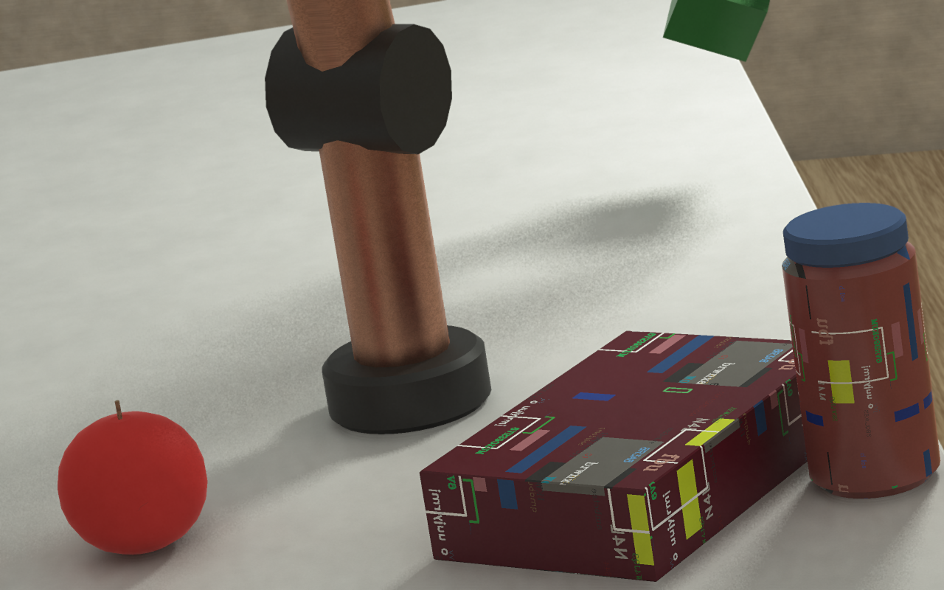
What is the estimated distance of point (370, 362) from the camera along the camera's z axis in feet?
7.04

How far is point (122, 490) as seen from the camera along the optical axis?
1971mm

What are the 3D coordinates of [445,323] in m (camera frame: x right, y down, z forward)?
(-0.016, 0.016, 2.158)

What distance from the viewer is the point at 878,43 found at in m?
4.75

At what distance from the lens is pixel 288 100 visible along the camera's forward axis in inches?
82.74

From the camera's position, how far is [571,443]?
6.329 ft

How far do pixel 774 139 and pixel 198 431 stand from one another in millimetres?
584

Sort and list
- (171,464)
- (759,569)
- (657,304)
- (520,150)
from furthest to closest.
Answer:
(520,150)
(657,304)
(171,464)
(759,569)

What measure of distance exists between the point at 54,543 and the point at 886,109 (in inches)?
112.67

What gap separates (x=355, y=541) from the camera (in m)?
1.98

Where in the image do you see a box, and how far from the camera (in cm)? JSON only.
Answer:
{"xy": [622, 459], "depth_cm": 189.6}

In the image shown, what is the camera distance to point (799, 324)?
191.3 centimetres

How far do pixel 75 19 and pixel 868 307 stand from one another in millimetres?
3215

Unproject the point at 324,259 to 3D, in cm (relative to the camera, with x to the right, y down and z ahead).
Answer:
(-9.8, -2.3, 248.5)

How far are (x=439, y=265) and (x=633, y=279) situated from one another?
152mm

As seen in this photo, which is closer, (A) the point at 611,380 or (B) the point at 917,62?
(A) the point at 611,380

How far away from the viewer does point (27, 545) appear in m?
2.05
